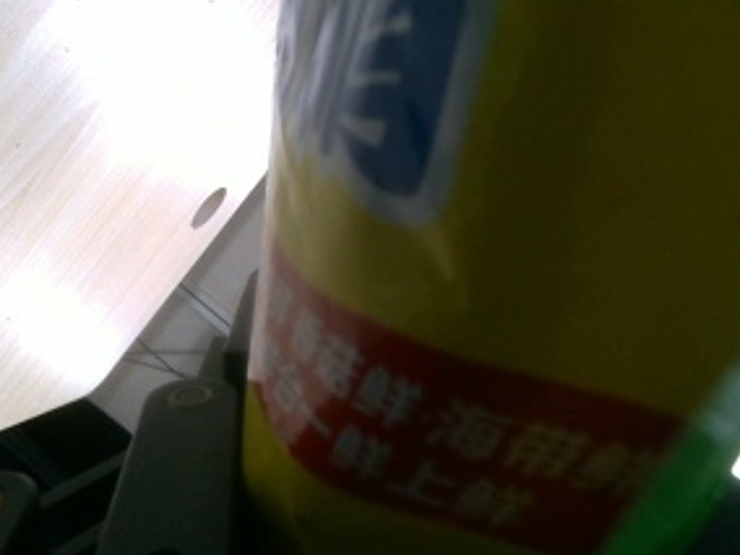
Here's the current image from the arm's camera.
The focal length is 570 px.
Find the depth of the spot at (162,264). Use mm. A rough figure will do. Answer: ~464 millimeters
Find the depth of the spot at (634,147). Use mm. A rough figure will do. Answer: ~47 millimeters
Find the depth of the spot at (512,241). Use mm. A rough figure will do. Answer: ~50 millimeters
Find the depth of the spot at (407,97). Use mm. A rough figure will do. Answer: ~49 millimeters
